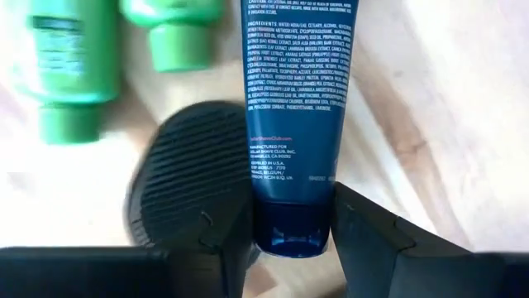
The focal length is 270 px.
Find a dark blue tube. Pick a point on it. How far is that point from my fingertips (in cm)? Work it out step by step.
Where the fingertips would meet: pixel (291, 198), depth ≈ 11.0 cm
Dark blue tube: pixel (295, 98), depth ≈ 8.2 cm
Ahead = object depth - fingertip depth = 8.2 - 11.0 = -2.8 cm
Right of the fingertips ≈ -0.1 cm
Down from the fingertips ≈ -3.5 cm
Distance = √(ahead² + right² + down²) = √((-2.8)² + (-0.1)² + (-3.5)²) = 4.5 cm
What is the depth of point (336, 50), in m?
0.080
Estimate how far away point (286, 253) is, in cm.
9.1
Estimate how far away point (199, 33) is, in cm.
10.8
